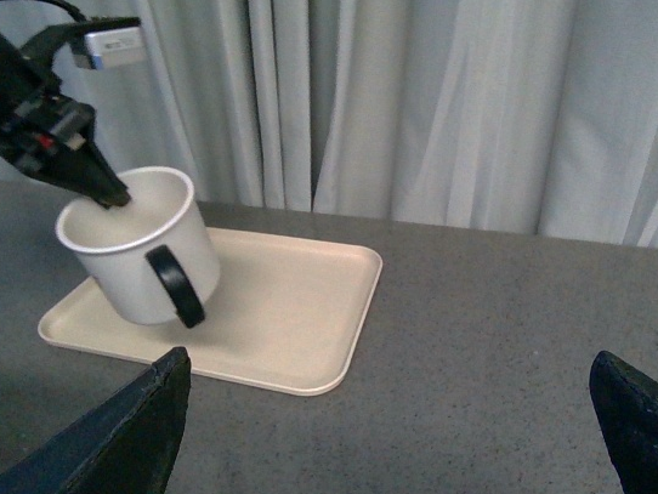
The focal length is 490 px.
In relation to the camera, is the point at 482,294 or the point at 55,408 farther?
the point at 482,294

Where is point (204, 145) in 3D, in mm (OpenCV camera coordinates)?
(-175, -144, 693)

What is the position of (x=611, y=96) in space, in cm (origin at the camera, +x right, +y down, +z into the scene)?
(28.4, -15.2, 47.3)

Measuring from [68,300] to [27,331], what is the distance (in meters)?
0.047

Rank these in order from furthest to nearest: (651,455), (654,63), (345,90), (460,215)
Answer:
(460,215)
(345,90)
(654,63)
(651,455)

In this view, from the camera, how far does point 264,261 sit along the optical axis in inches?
22.65

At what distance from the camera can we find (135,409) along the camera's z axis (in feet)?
0.260

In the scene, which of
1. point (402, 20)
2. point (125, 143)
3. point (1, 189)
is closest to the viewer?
point (402, 20)

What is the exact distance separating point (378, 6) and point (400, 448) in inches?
17.46

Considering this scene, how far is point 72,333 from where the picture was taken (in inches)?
18.78

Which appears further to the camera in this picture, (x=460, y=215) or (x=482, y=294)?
(x=460, y=215)

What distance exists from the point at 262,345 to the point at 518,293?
273 millimetres

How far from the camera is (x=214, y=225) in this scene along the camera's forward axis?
661mm

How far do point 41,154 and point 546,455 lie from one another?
40.8 cm

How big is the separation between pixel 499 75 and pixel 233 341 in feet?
1.271

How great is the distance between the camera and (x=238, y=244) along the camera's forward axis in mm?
613

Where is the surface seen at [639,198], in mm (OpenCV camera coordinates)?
(348, -55, 524)

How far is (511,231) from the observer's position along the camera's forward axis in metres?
0.630

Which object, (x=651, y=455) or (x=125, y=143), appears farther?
(x=125, y=143)

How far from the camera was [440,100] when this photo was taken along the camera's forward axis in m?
0.529

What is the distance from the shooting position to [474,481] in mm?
327

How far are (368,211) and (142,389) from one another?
60.2 centimetres

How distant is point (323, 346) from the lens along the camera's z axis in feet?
1.468
